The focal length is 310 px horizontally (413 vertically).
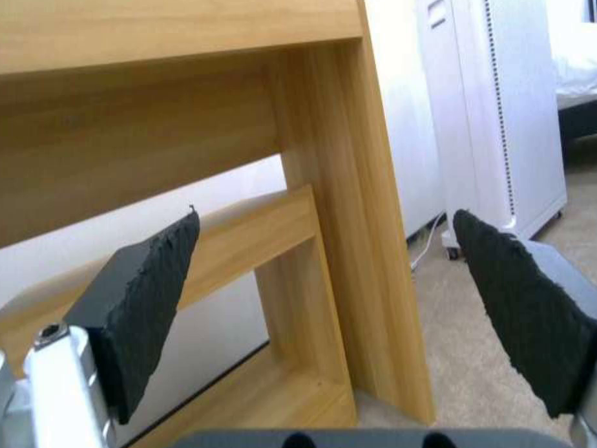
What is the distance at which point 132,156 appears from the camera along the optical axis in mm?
679

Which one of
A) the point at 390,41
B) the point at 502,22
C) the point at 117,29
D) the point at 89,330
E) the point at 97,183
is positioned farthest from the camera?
the point at 390,41

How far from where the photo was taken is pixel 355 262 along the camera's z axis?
755 millimetres

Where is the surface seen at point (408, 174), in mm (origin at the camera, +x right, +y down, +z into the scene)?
(585, -200, 1647)

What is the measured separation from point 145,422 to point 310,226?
0.794 m

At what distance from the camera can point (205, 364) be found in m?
1.141

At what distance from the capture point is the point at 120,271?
8.9 cm

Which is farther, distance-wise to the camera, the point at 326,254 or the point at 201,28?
the point at 326,254

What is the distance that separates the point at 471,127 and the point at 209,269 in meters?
1.023

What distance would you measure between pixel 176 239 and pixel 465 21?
4.123 ft

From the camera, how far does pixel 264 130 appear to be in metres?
0.853

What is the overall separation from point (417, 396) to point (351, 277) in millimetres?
259

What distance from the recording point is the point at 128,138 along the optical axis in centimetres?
67.3

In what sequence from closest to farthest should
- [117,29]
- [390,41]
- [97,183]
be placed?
[117,29]
[97,183]
[390,41]

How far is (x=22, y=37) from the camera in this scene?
34.2 centimetres

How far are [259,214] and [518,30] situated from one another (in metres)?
1.106

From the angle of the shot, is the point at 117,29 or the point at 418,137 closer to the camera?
the point at 117,29

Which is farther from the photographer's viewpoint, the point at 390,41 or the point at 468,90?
the point at 390,41

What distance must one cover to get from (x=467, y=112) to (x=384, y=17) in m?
0.655

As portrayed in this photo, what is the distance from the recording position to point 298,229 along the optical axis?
698 millimetres

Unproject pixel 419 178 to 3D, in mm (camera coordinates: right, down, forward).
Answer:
(662, -190, 1694)

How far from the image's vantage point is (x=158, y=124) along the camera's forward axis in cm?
70.4

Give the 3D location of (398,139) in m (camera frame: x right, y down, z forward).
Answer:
(0.517, -0.327, 1.604)
